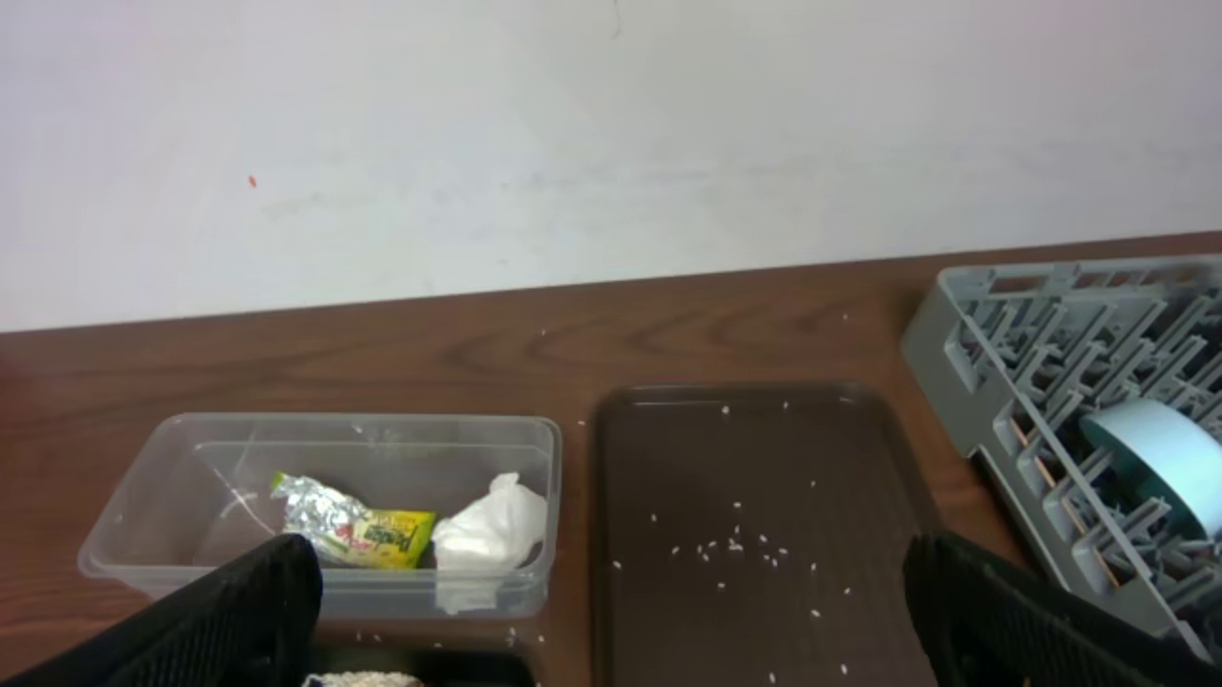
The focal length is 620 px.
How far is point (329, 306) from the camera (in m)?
0.72
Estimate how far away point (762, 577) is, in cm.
50.3
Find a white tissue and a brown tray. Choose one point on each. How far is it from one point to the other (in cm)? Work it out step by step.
White tissue: pixel (485, 541), depth ~ 49.6 cm
Brown tray: pixel (694, 457), depth ~ 58.3 cm
Difference in the image plane ~ 18.5 cm
Depth difference = 58.3 - 49.6 = 8.7 cm
Distance = sqrt(difference in the image plane**2 + depth difference**2) = sqrt(18.5**2 + 8.7**2) = 20.4 cm
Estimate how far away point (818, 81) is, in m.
0.61
